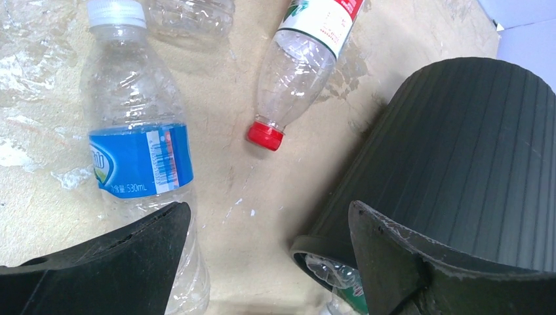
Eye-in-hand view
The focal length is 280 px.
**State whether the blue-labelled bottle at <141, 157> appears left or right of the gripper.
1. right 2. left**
2

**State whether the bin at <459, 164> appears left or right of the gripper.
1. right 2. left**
1

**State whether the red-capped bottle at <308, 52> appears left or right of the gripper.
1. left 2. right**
2

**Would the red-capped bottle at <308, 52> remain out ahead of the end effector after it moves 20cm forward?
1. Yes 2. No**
2

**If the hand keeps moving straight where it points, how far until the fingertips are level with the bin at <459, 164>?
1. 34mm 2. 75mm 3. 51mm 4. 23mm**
2

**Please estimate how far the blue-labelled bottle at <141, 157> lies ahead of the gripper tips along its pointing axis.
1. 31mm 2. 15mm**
1

